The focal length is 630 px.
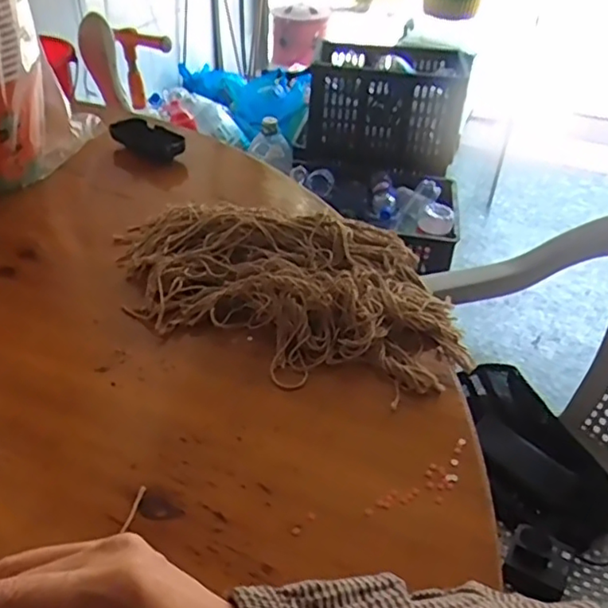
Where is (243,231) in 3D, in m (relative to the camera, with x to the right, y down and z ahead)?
(-0.059, -0.070, 0.619)

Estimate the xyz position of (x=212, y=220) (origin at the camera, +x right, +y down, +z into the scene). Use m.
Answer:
(-0.092, -0.085, 0.638)

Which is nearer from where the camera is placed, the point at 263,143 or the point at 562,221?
the point at 263,143

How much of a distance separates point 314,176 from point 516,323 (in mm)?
709

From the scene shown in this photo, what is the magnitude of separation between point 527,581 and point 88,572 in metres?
0.668

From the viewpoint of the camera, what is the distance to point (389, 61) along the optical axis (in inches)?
68.71

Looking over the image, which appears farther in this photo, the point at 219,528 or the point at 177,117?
the point at 177,117

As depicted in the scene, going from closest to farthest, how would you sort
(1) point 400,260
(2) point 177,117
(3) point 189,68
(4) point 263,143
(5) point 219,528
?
(5) point 219,528, (1) point 400,260, (4) point 263,143, (2) point 177,117, (3) point 189,68

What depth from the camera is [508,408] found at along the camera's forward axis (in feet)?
3.195

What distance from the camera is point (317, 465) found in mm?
455

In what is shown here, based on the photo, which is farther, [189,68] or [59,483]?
[189,68]

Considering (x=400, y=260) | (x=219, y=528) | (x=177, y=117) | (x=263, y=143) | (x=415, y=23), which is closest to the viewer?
(x=219, y=528)

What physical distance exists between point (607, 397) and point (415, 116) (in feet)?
3.471

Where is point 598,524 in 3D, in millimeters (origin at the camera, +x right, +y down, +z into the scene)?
(392, 294, 843)

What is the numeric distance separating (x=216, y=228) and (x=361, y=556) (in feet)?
1.156

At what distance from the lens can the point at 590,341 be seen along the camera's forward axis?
1.773 metres

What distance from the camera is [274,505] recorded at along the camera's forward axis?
16.83 inches

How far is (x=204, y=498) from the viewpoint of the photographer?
0.429 metres

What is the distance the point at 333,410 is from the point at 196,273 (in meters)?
0.192

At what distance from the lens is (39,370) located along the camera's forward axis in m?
0.514

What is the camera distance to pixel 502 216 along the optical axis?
7.375ft

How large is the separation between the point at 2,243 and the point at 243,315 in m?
0.283

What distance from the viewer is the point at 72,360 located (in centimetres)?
52.4
